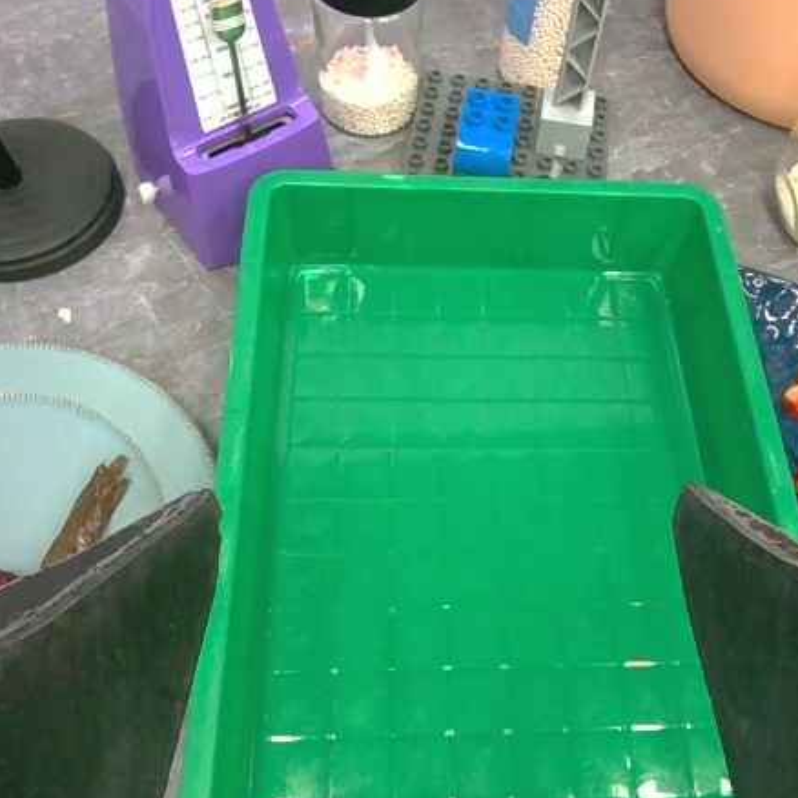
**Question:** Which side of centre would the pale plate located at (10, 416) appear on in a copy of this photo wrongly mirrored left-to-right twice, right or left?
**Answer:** left

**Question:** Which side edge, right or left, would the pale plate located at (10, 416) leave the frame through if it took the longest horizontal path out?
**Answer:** right

